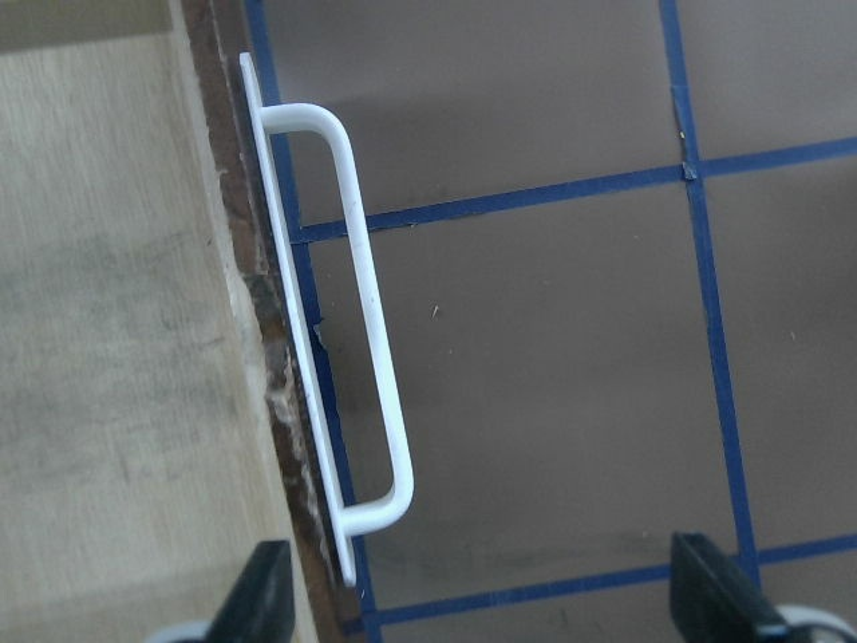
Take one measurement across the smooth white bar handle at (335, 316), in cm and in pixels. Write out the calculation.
Physical size ≈ 16.9 cm
Edges: (295, 103), (376, 529)
Apparent size = √((376 - 295)² + (529 - 103)²) = 434 px
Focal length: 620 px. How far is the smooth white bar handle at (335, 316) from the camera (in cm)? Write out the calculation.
Depth = focal length × physical size / apparent size = 620 × 16.9 / 434 = 24.1 cm
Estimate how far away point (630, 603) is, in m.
0.385
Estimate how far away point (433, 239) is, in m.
0.373
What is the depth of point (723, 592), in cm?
11.9
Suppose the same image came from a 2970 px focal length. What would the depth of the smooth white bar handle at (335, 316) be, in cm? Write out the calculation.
Depth = focal length × physical size / apparent size = 2970 × 16.9 / 434 = 115.7 cm
